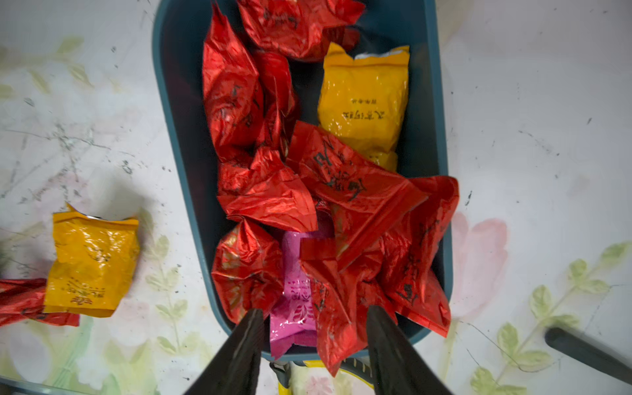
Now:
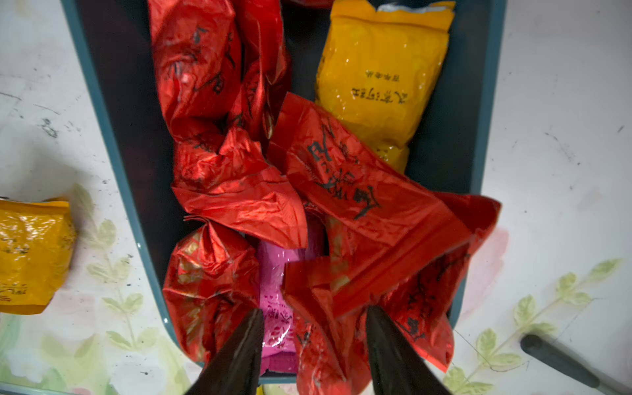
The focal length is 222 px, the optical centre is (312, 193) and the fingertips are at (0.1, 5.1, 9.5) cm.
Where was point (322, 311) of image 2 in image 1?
[331, 273]
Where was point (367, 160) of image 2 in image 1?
[358, 161]
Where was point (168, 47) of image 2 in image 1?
[216, 100]
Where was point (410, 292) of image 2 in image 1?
[404, 264]
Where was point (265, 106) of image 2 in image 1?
[282, 133]
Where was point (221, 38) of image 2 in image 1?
[250, 90]
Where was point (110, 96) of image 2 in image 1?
[181, 134]
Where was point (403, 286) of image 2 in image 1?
[399, 262]
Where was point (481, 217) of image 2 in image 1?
[444, 192]
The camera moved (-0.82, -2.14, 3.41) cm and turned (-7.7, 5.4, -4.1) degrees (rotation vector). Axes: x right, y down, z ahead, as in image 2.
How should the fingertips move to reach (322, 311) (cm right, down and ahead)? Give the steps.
Same point in image 1: (331, 273)
Lens distortion: small
Corrected for the turn = (331, 273) rotated by (7.7, -5.4, 4.1) degrees = (305, 241)
Disparity in y = 241 - 311 = -70 px
Pixels from centre = 241 - 193 = 48 px
Depth = (focal length * move down - pixels from centre * move ahead) / disparity = (222 * (-2.14) - 48 * 3.41) / (-70) = (-475.08 - 163.68) / (-70) = -638.76 / (-70) = 9.1 cm
Right of the camera ~ 0.4 cm
Down from the camera ~ 4.5 cm
From the fingertips = (right, down, depth) - fingertips = (0.4, 4.5, 9.1) - (0.1, 5.1, 9.5) = (0.3, -0.6, -0.4) cm
Is that point where the fingertips would close? yes
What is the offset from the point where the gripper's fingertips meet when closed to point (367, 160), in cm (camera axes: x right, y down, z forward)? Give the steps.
Same point in image 1: (358, 161)
Lens distortion: small
Corrected for the turn = (358, 161) rotated by (7.7, -5.4, 4.1) degrees = (341, 133)
Disparity in y = 133 - 160 = -27 px
Pixels from centre = 133 - 193 = -60 px
Depth = (focal length * move down - pixels from centre * move ahead) / disparity = (222 * (-2.14) - (-60) * 3.41) / (-27) = (-475.08 - (-204.6)) / (-27) = -270.48 / (-27) = 10.0 cm
Right of the camera = (x - centre x) * depth / focal length = (367 - 312) * 10.0 / 222 = 2.5 cm
Down from the camera = (y - centre y) * depth / focal length = (160 - 193) * 10.0 / 222 = -1.5 cm
From the fingertips = (right, down, depth) - fingertips = (2.5, -1.5, 10.0) - (0.1, 5.1, 9.5) = (2.4, -6.6, 0.5) cm
Is that point where the fingertips would close? no
